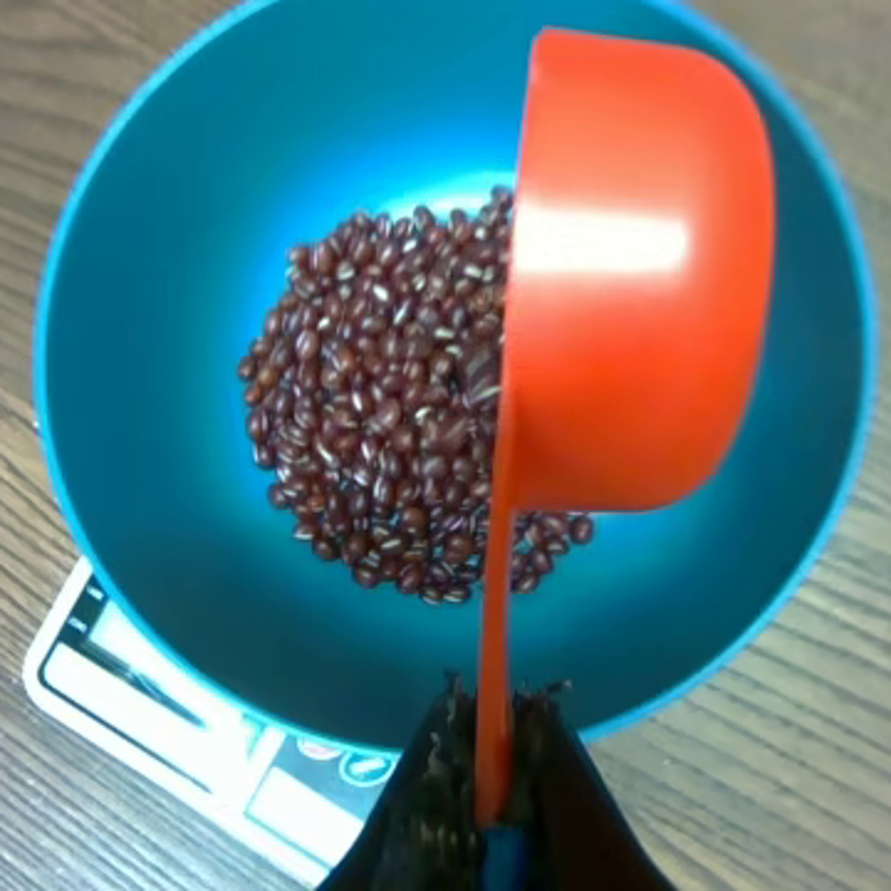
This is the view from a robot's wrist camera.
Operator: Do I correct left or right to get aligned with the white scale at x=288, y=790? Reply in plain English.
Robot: Left!
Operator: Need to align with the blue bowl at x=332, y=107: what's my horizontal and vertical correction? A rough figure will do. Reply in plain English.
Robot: 46 millimetres to the left and 64 millimetres up, roughly.
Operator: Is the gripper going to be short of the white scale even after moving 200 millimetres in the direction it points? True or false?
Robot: false
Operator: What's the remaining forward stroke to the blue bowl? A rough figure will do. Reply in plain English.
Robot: Around 140 millimetres to go.
